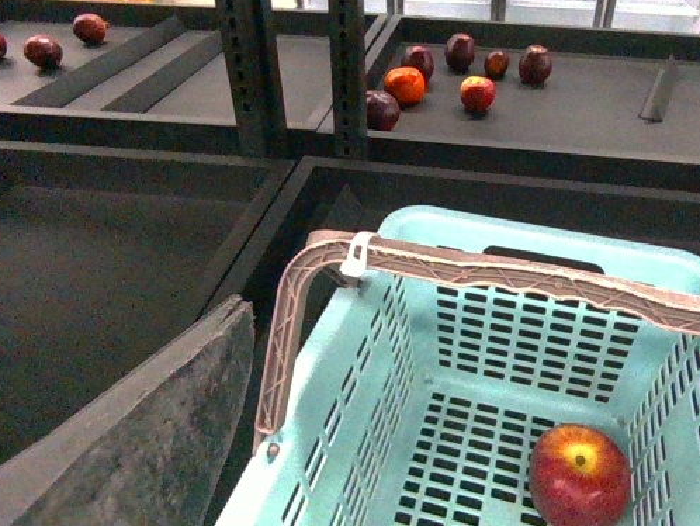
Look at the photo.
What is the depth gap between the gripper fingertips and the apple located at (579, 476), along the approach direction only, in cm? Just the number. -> 19
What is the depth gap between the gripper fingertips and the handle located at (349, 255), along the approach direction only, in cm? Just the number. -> 16
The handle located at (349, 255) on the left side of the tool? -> Yes.
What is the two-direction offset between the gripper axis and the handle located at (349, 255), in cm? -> left: 5 / down: 10
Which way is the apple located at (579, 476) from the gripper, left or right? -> right
